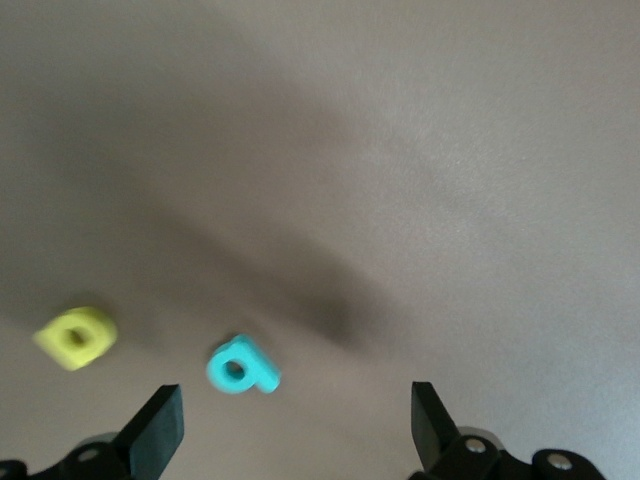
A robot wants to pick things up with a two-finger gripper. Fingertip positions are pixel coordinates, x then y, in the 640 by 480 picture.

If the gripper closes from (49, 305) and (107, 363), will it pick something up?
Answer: Yes

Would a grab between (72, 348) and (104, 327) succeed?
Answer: No

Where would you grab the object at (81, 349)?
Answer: [[41, 297], [123, 365]]

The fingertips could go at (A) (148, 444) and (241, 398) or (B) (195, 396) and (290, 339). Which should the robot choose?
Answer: B

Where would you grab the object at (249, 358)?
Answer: [[205, 393], [280, 344]]

